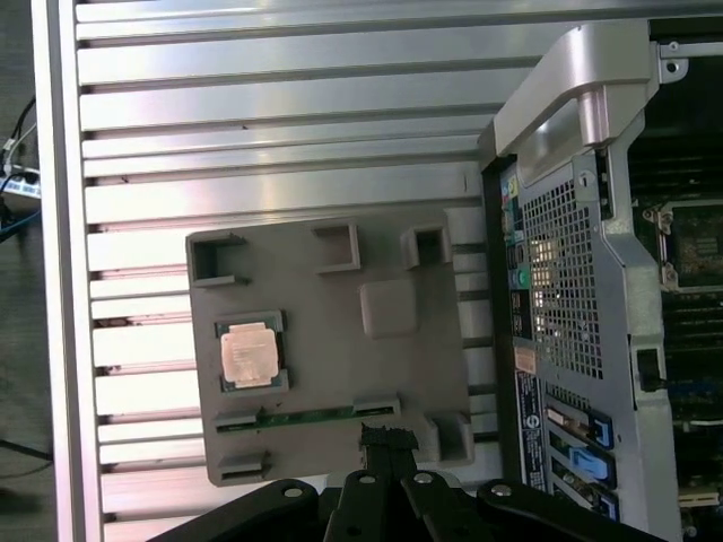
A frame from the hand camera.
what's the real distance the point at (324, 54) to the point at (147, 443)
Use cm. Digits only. 36
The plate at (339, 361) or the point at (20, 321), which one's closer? plate at (339, 361)
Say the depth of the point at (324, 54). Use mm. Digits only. 383
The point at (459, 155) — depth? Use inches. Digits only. 15
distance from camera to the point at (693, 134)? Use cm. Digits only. 36
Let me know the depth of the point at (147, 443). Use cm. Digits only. 37
